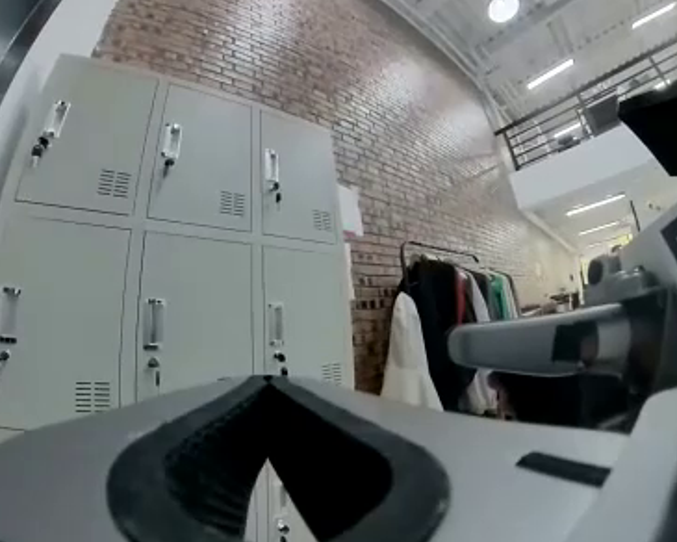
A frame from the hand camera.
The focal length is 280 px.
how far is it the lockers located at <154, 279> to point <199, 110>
about 0.485 m
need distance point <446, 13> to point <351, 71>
about 4.218 m
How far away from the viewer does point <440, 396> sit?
about 1.223 m
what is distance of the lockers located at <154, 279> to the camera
about 0.493 m
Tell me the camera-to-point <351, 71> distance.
about 1.991 m
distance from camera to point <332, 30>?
about 2.018 m
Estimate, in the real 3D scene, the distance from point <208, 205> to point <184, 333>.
about 0.308 m
